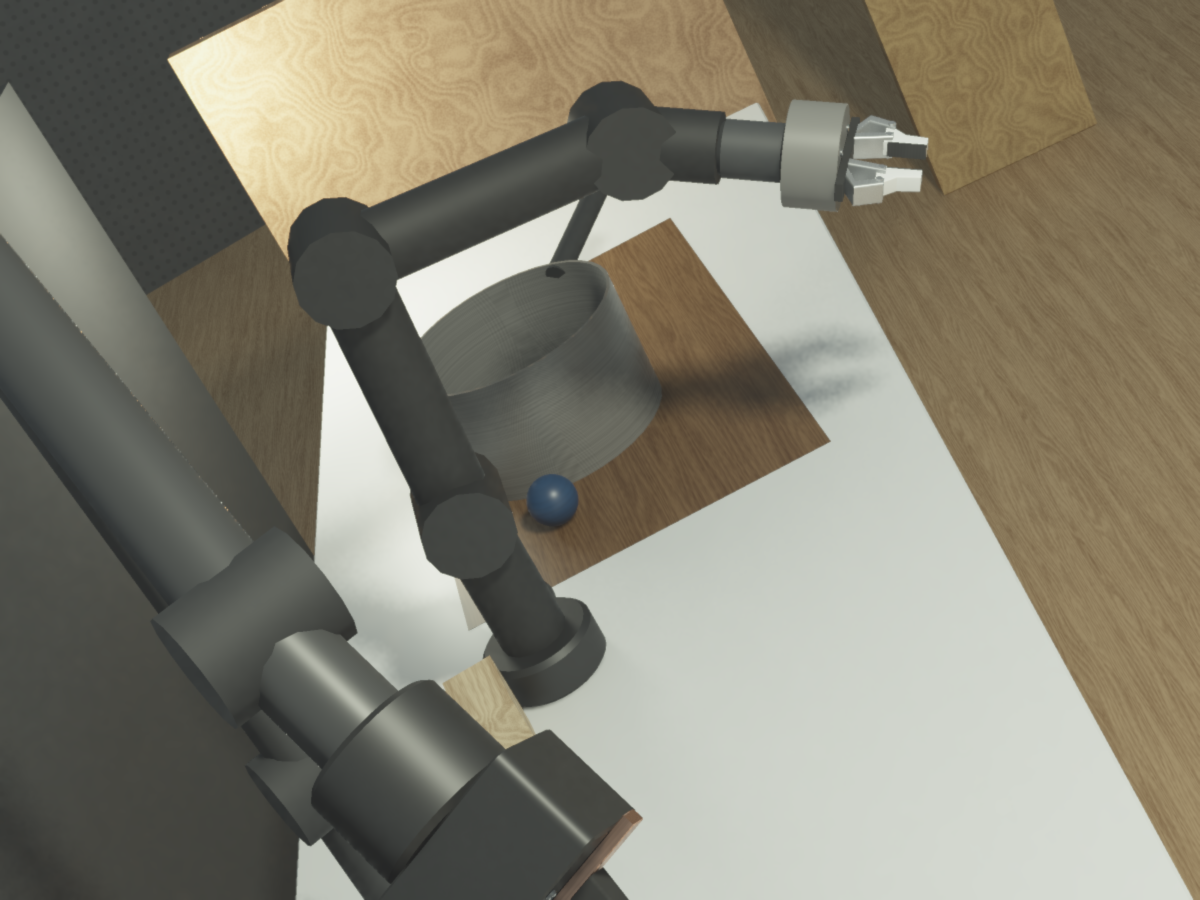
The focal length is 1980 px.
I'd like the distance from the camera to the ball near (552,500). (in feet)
5.2 ft.
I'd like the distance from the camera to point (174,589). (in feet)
2.8 ft.
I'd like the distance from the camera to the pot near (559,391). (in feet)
5.4 ft.
